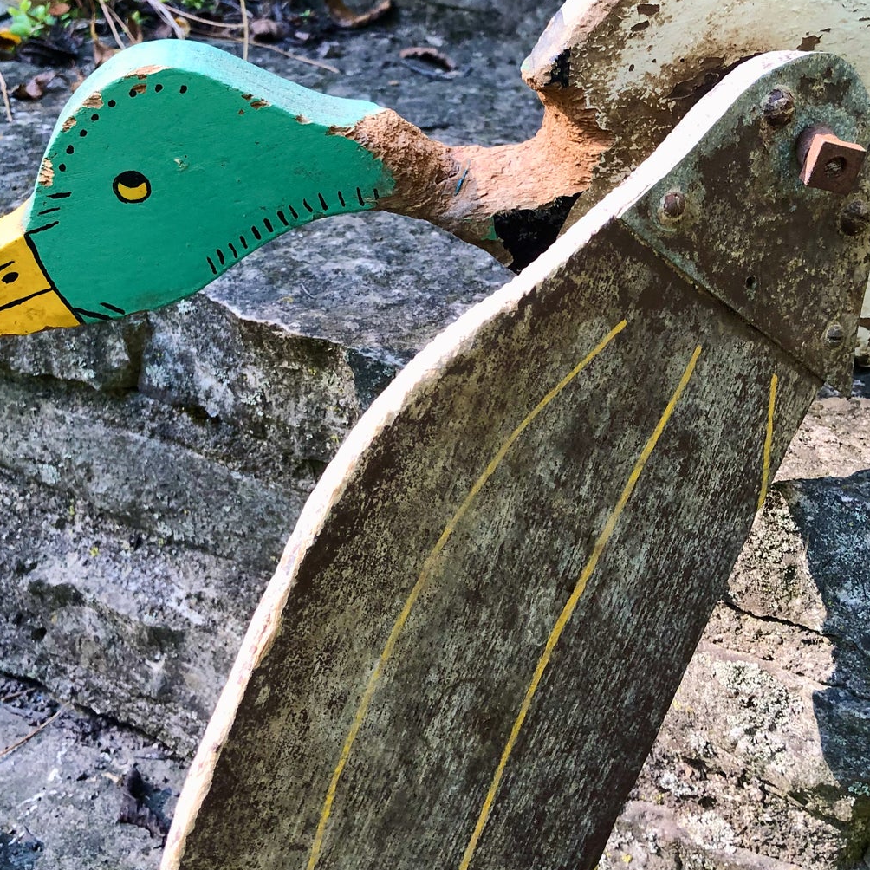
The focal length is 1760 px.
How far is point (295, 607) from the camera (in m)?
0.304
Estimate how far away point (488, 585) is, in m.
0.316
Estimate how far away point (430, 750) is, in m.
0.318
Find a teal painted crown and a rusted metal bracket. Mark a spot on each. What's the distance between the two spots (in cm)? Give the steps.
Teal painted crown: at (187, 175), depth: about 36.4 cm
Rusted metal bracket: at (782, 207), depth: about 32.6 cm
Difference in the image plane: about 11.5 cm
Depth difference = 36.4 - 32.6 = 3.8 cm
Straight-line distance = sqrt(difference in the image plane^2 + depth difference^2) = sqrt(11.5^2 + 3.8^2) = 12.1 cm
